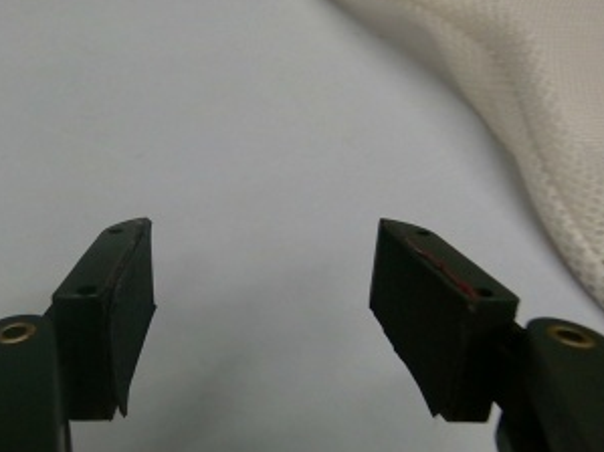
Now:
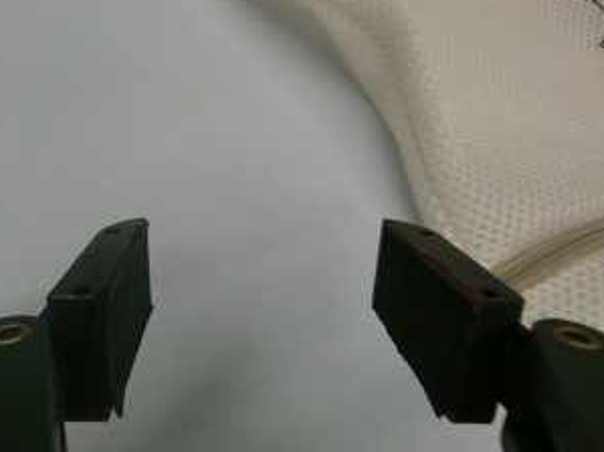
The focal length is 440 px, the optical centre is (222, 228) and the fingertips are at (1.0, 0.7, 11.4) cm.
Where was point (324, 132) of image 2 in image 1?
[434, 132]
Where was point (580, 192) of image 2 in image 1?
out of view
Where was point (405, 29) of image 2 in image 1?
[521, 39]
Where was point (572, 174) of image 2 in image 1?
out of view
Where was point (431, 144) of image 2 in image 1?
[550, 139]
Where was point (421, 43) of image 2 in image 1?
[539, 51]
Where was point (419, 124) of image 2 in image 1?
[536, 122]
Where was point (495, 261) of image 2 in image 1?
out of view
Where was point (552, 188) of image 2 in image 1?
out of view
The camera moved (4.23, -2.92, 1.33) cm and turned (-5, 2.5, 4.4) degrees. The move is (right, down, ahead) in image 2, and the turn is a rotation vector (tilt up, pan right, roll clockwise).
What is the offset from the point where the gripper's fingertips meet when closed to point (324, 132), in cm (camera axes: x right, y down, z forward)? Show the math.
In image 1: (434, 132)
Lens distortion: small
Without the rotation = (434, 132) rotated by (5, -2.5, -4.4) degrees = (406, 78)
Parallax in x = 406 - 324 = 82 px
Pixels from centre = 406 - 222 = 184 px
Depth = (focal length * move right - pixels from centre * move ahead) / parallax = (440 * 4.23 - 184 * 1.33) / 82 = (1861.2 - 244.72) / 82 = 1616.48 / 82 = 19.7 cm
Right of the camera = (x - centre x) * depth / focal length = (324 - 222) * 19.7 / 440 = 4.6 cm
Down from the camera = (y - centre y) * depth / focal length = (132 - 228) * 19.7 / 440 = -4.3 cm
From the fingertips = (right, down, depth) - fingertips = (4.6, -4.3, 19.7) - (1.0, 0.7, 11.4) = (3.6, -5.0, 8.3) cm
Between the fingers? no
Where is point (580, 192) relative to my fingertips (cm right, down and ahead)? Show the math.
In image 1: out of view, so can't triangulate
Depth ≈ 17.6 cm
Right of the camera ≈ 14.5 cm
Down from the camera ≈ -1.4 cm
From the fingertips = (right, down, depth) - fingertips = (14.5, -1.4, 17.6) - (1.0, 0.7, 11.4) = (13.5, -2.1, 6.2) cm
Between the fingers? no
